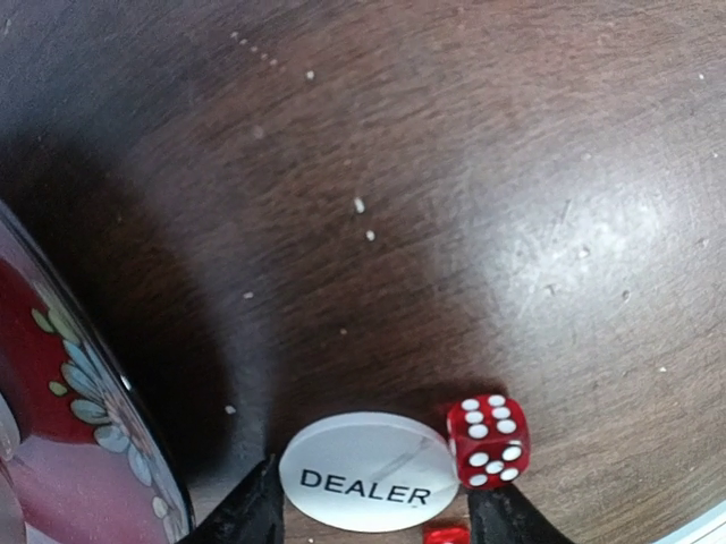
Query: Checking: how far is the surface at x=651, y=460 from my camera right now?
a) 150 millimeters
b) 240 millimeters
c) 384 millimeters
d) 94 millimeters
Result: d)
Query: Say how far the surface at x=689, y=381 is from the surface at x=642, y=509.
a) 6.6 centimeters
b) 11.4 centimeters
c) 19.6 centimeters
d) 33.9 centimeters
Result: a)
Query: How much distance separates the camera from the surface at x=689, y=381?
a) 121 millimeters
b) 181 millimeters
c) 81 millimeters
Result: c)
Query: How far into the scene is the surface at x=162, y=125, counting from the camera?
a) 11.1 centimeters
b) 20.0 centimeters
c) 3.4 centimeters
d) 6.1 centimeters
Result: d)
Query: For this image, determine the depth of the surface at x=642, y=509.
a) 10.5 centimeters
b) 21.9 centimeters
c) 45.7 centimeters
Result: a)
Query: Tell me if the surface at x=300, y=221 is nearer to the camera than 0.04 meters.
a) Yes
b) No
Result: b)
